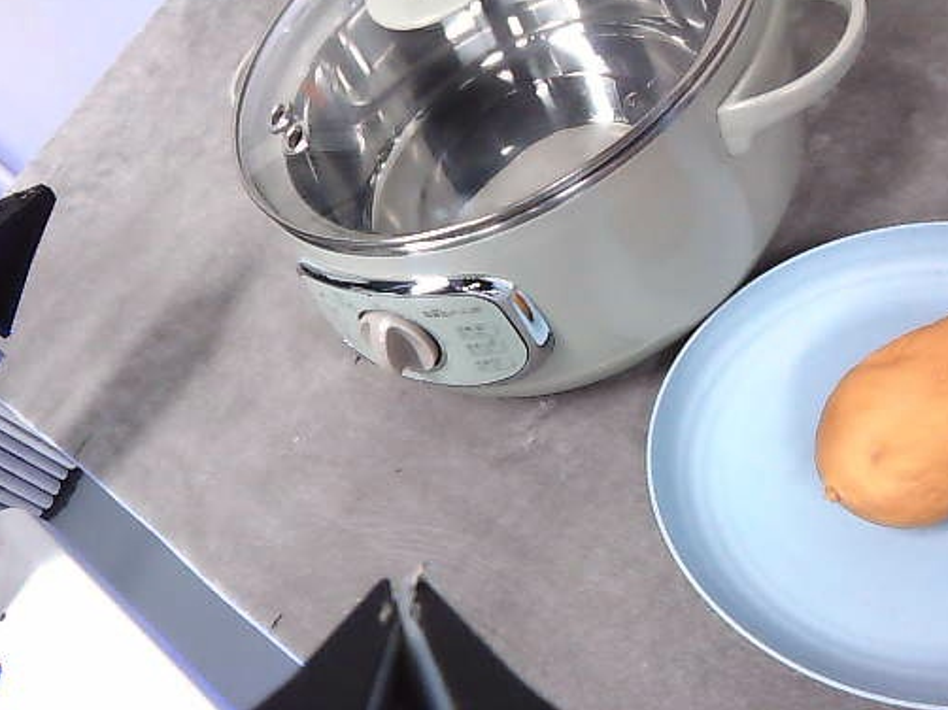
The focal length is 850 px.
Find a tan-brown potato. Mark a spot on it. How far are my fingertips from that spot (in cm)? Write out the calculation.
Where the fingertips would meet: at (401, 601), depth ≈ 13.4 cm
Tan-brown potato: at (913, 420), depth ≈ 29.2 cm
Ahead = object depth − fingertip depth = 29.2 − 13.4 = 15.8 cm
Right of the fingertips ≈ 17.4 cm
Down from the fingertips ≈ -3.2 cm
Total distance = √(ahead² + right² + down²) = √(15.8² + 17.4² + (-3.2)²) = 23.7 cm
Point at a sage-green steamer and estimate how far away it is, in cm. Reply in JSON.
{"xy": [614, 270], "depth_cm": 33.9}
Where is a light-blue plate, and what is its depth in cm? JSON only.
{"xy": [746, 516], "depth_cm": 35.4}
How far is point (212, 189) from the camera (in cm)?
64.7
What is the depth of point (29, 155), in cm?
137.7
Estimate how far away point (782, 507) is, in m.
0.349
